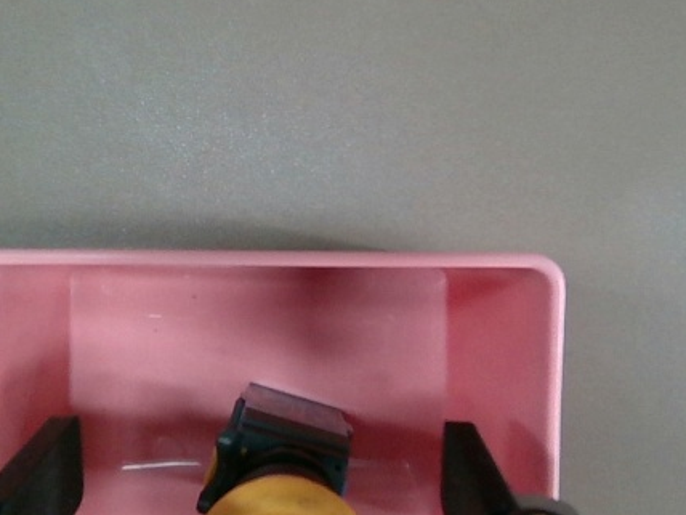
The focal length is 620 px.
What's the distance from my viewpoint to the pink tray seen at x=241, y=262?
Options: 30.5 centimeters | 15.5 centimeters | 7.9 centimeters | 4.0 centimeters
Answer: 15.5 centimeters
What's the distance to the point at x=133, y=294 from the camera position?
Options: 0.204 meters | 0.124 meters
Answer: 0.204 meters
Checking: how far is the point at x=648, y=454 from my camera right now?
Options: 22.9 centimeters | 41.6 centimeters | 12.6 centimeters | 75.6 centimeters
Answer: 22.9 centimeters
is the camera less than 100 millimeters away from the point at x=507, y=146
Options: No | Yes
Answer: No
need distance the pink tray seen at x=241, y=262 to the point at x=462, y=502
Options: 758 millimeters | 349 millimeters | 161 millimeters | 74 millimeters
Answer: 74 millimeters
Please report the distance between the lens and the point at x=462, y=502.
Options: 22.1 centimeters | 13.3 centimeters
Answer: 13.3 centimeters
